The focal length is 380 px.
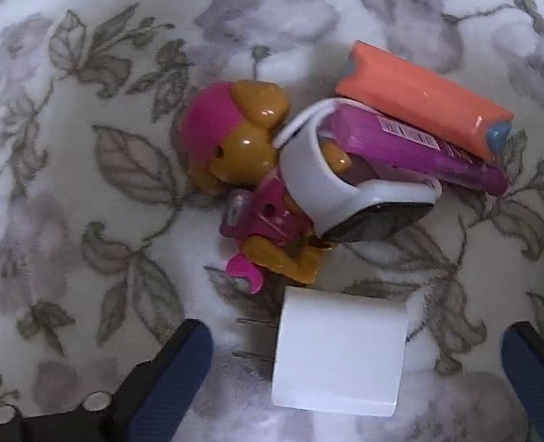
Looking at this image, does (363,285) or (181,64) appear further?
(181,64)

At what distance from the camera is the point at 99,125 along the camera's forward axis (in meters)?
0.161

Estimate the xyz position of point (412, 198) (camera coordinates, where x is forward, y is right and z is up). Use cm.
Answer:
(11.4, 4.5, 0.7)

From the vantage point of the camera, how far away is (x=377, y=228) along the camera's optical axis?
12.6 cm

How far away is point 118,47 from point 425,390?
0.696 feet

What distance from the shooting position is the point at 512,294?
13.6cm

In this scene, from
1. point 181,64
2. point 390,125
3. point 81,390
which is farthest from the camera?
point 181,64

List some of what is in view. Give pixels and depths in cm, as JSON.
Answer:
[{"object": "white charger cube", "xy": [339, 353], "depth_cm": 11.3}, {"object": "orange case", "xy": [421, 98], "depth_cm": 12.1}, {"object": "purple tube", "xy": [409, 148], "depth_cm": 11.7}, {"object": "pink toy dog", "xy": [238, 150], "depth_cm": 12.3}, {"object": "white smartwatch", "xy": [348, 181], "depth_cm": 11.1}]

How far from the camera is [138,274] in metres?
0.147

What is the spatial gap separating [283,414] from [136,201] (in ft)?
0.339

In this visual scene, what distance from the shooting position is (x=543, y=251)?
139 mm

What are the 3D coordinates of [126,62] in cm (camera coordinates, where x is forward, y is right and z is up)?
(16.7, -7.6, 7.6)

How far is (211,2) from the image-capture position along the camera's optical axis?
0.562ft

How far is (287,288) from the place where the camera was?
0.123 m

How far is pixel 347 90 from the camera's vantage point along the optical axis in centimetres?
12.9

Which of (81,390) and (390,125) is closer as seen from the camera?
(390,125)

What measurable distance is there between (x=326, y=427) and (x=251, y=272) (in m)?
0.068

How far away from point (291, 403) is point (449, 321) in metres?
0.072
